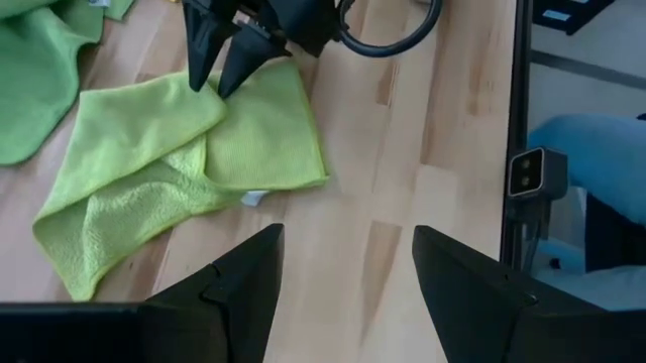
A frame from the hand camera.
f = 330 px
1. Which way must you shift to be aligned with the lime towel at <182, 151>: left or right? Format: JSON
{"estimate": "left"}
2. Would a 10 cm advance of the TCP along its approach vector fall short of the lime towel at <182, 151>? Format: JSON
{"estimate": true}
